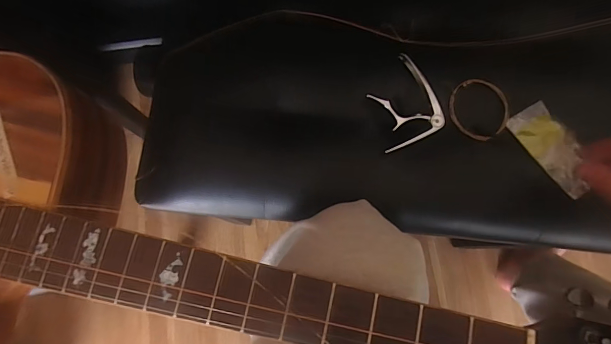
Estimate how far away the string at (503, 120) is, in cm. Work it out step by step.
Opposite edges: (478, 79), (478, 140)
Actual size ≈ 6.3 cm
Size in pixels = 140 - 79 = 61 px
Focal length ≈ 370 px
Depth = focal length · actual size / size in pixels = 370 · 6.3 / 61 = 38.2 cm
